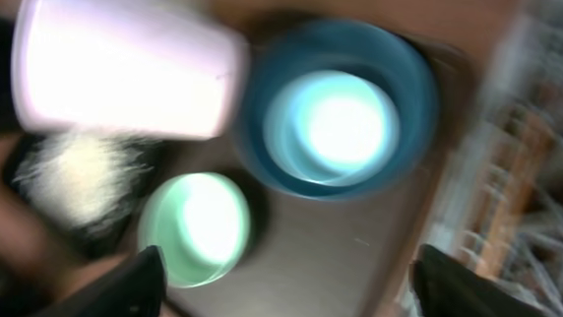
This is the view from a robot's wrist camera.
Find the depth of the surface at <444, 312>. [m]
0.080
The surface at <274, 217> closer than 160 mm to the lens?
No
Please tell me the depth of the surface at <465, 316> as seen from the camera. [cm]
7.1
